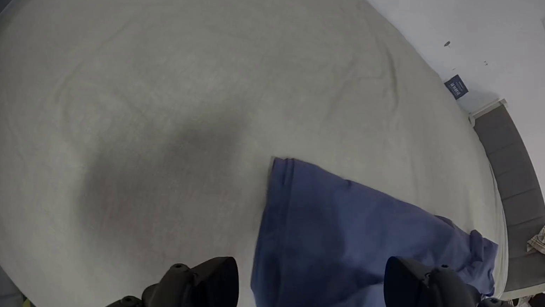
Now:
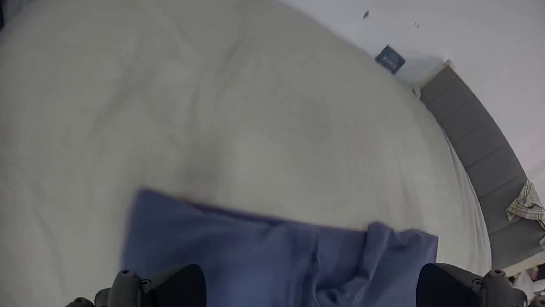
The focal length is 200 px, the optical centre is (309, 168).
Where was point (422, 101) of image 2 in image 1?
[475, 130]
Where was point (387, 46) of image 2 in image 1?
[456, 75]
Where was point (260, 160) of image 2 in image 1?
[423, 172]
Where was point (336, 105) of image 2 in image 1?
[442, 132]
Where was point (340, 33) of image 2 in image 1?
[421, 53]
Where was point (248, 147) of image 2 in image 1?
[418, 160]
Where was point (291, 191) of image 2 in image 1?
[435, 198]
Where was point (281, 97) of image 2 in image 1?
[421, 120]
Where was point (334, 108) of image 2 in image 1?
[441, 135]
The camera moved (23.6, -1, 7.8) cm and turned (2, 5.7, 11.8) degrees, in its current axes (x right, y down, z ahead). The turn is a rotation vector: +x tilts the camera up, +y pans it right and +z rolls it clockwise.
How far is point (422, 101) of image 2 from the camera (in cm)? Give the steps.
Same point in image 1: (475, 130)
Lens distortion: too large to triangulate
Estimated depth ~ 108.0 cm
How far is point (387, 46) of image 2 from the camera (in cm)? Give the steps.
Same point in image 1: (456, 75)
Lens distortion: too large to triangulate
Estimated depth ~ 98.2 cm
